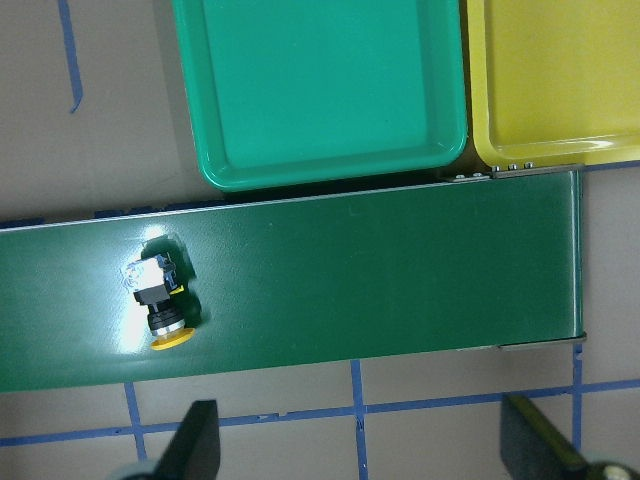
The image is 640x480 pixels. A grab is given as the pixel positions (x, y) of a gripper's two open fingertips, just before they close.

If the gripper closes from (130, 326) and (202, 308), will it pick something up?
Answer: Yes

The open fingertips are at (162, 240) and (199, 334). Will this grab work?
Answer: No

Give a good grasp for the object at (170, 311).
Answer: [[140, 254], [181, 346]]

